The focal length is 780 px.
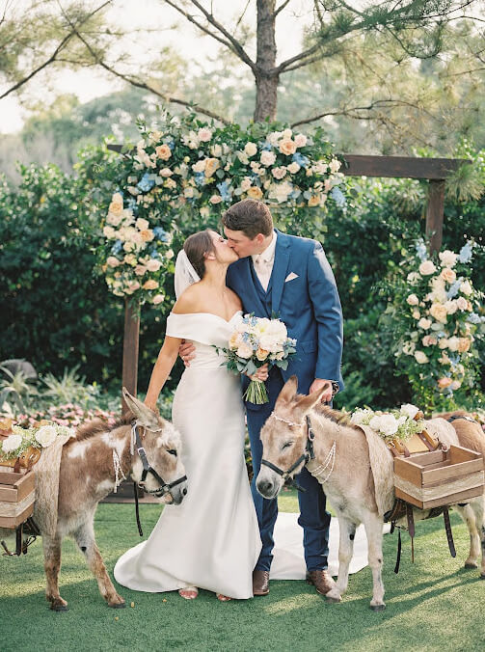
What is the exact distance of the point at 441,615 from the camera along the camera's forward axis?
429 cm

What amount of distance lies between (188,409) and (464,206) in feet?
16.7

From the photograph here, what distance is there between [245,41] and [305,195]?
319 centimetres

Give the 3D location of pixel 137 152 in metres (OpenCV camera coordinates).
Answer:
(-0.84, -1.39, 6.28)

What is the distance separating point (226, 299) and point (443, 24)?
3.83 m

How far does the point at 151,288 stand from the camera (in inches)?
253

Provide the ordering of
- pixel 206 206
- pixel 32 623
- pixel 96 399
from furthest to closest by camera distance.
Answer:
pixel 96 399
pixel 206 206
pixel 32 623

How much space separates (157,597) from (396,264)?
553 cm

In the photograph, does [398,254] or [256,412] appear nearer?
[256,412]

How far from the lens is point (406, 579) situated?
4859mm

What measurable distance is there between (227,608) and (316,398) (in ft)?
4.39

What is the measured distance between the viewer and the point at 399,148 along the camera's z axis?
8.07 meters

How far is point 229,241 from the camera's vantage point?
4.55m

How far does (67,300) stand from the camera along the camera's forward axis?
9.30m

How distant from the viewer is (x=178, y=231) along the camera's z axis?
22.4ft

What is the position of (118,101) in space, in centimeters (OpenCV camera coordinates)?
(-444, -800, 2797)

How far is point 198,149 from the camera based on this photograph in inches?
242

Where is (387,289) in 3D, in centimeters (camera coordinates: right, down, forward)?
(150, -37, 812)

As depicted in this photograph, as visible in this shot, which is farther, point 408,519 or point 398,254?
point 398,254

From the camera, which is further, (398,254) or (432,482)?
(398,254)

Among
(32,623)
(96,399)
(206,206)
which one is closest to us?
(32,623)

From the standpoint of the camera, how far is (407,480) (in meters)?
4.27

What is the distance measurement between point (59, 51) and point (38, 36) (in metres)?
0.26
